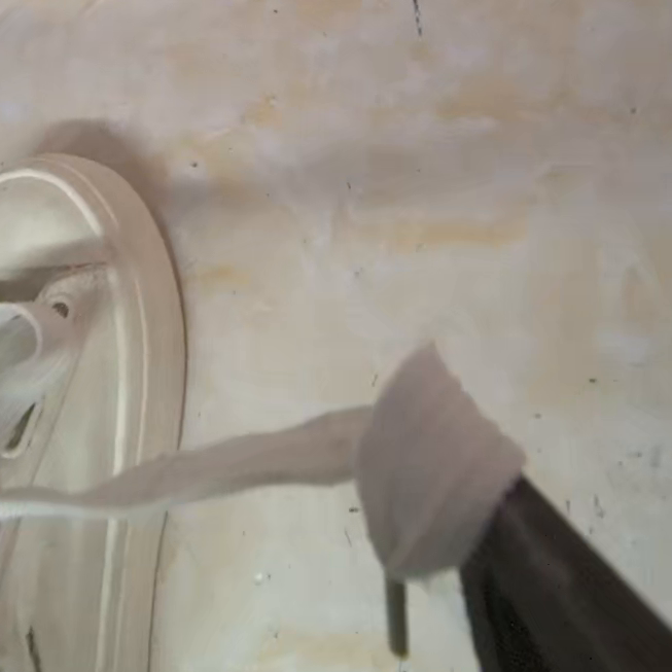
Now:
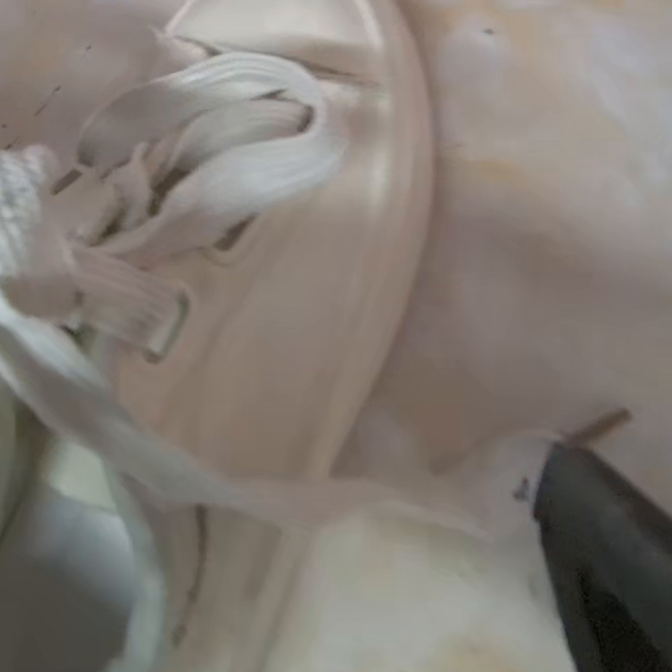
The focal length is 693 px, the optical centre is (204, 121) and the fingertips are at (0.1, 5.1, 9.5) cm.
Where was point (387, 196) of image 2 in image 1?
[130, 337]
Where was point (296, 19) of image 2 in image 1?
[34, 233]
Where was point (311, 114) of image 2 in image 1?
[34, 341]
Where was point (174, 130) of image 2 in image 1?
out of view
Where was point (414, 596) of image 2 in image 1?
[232, 611]
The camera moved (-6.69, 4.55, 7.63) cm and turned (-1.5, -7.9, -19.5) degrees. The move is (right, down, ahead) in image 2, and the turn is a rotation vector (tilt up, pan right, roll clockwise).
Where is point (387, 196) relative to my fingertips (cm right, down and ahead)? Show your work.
Same point in image 1: (130, 337)
Lens distortion: small
Corrected for the turn = (130, 337) rotated by (1.5, 7.9, 19.5) degrees = (161, 295)
Disparity in x = 161 - 387 = -226 px
Pixels from centre = 161 - 204 = -43 px
Depth = (focal length * move right - pixels from centre * move ahead) / disparity = (693 * (-6.69) - (-43) * 7.63) / (-226) = (-4636.17 - (-328.09)) / (-226) = -4308.08 / (-226) = 19.1 cm
Right of the camera ~ 5.0 cm
Down from the camera ~ 1.9 cm
From the fingertips = (right, down, depth) - fingertips = (5.0, 1.9, 19.1) - (0.1, 5.1, 9.5) = (4.9, -3.2, 9.6) cm
Between the fingers? no
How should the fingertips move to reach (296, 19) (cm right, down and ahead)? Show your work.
Same point in image 1: (34, 233)
Lens distortion: small
Corrected for the turn = (34, 233) rotated by (1.5, 7.9, 19.5) degrees = (108, 167)
Disparity in x = 108 - 296 = -188 px
Pixels from centre = 108 - 204 = -96 px
Depth = (focal length * move right - pixels from centre * move ahead) / disparity = (693 * (-6.69) - (-96) * 7.63) / (-188) = (-4636.17 - (-732.48)) / (-188) = -3903.69 / (-188) = 20.8 cm
Right of the camera ~ 2.8 cm
Down from the camera ~ -2.9 cm
From the fingertips = (right, down, depth) - fingertips = (2.8, -2.9, 20.8) - (0.1, 5.1, 9.5) = (2.7, -8.0, 11.3) cm
Between the fingers? no
